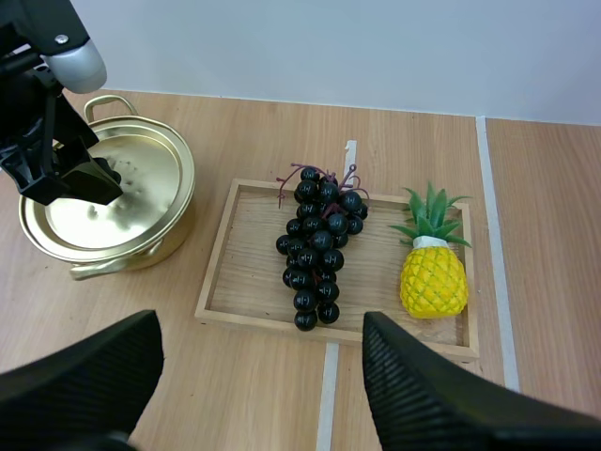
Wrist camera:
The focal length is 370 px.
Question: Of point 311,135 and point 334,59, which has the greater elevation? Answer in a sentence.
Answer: Point 334,59 is higher.

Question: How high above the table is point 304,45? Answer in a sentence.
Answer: It's 88 mm up.

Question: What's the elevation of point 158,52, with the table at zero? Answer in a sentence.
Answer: It's 67 mm up.

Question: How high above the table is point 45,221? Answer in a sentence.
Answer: It's 68 mm up.

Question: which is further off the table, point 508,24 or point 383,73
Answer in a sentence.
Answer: Point 508,24 is higher.

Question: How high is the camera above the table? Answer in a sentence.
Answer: The camera is at 362 mm.

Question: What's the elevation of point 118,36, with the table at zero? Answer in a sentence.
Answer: Its height is 87 mm.

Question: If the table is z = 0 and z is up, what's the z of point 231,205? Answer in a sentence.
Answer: Its height is 24 mm.

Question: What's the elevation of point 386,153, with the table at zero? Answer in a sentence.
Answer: It's 0 mm up.

